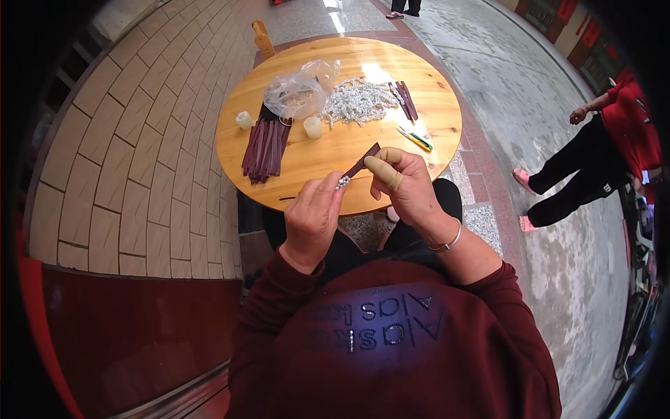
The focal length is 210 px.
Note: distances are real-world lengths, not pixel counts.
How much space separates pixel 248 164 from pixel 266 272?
32.7 centimetres

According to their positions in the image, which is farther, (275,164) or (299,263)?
(275,164)

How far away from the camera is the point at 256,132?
0.496m

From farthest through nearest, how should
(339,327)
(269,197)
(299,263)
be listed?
(269,197), (299,263), (339,327)

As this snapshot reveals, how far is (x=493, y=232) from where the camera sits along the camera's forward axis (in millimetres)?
933

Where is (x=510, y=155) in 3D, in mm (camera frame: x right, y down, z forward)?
(1182, -537, 1108)

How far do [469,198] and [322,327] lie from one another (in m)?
1.038

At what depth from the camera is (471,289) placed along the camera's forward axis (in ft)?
0.838

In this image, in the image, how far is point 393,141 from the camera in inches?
19.04

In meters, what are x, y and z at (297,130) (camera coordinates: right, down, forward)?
(-0.121, -0.262, 0.503)

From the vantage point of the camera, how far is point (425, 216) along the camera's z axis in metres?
0.242

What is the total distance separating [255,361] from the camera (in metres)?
0.221

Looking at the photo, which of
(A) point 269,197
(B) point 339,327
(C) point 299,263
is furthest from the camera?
(A) point 269,197

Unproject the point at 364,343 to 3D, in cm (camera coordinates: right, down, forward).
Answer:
(2.3, 12.8, 21.7)

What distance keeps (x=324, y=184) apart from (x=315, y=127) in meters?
0.302

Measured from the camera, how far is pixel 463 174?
100.1 centimetres

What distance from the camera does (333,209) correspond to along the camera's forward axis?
25.7 centimetres

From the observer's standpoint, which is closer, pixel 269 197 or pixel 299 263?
pixel 299 263

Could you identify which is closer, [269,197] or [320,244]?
[320,244]

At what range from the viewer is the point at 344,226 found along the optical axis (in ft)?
3.206

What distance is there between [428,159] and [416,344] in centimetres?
42.4

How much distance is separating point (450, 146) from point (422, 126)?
9.0cm

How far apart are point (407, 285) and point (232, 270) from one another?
0.855m
